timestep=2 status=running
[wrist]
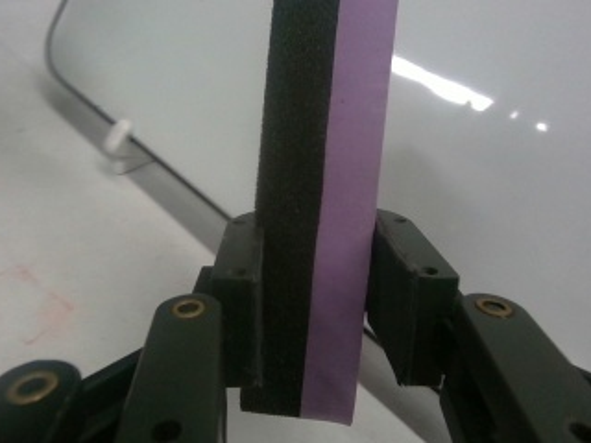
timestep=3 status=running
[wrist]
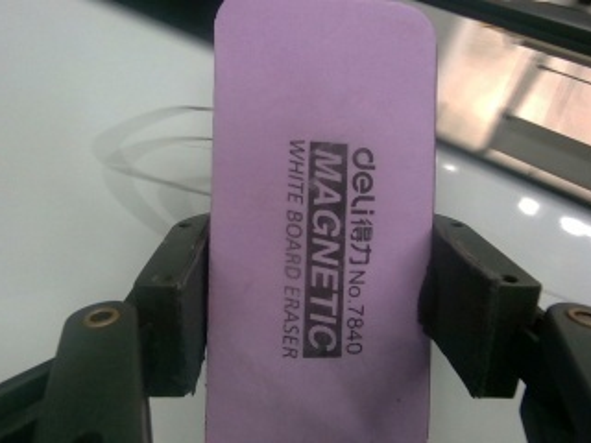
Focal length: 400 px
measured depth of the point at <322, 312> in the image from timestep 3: 86 millimetres
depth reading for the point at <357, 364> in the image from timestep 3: 87 millimetres
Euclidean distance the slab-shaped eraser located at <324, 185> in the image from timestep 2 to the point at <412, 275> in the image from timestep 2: 28 millimetres
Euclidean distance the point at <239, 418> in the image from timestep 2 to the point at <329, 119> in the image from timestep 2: 137 millimetres
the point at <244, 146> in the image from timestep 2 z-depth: 209 millimetres
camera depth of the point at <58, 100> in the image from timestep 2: 302 millimetres
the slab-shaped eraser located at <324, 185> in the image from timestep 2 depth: 90 millimetres
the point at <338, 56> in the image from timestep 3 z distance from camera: 85 millimetres
